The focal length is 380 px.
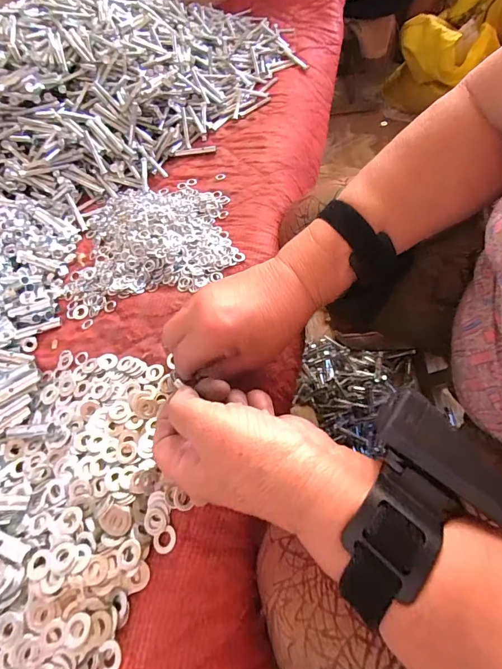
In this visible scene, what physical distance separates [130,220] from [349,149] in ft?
2.648

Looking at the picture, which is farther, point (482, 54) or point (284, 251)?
point (482, 54)

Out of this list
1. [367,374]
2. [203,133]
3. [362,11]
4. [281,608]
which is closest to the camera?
[281,608]

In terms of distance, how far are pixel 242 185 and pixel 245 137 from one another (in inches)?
3.98

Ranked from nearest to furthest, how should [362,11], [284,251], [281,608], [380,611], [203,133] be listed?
[380,611]
[281,608]
[284,251]
[203,133]
[362,11]

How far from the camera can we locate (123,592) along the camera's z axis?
288 mm

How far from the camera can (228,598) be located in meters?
0.288

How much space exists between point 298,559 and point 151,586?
100 millimetres

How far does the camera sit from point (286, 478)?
22.2 centimetres

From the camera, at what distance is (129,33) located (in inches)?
18.97

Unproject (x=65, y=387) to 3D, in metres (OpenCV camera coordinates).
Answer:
(-0.167, 0.038, 0.355)

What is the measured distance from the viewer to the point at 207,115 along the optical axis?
504mm

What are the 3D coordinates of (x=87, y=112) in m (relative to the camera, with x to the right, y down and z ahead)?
(-0.221, -0.303, 0.453)

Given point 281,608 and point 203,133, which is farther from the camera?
point 203,133

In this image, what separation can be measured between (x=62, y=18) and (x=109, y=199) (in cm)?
28.0

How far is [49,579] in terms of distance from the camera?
0.911ft

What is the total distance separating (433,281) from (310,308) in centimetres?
13.9

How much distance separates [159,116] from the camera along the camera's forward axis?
1.541 feet

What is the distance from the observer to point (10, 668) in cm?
27.2

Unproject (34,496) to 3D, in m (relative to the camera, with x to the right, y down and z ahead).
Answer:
(-0.158, 0.108, 0.305)

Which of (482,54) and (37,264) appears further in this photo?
(482,54)

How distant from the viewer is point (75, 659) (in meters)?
0.276

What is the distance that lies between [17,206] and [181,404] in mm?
349
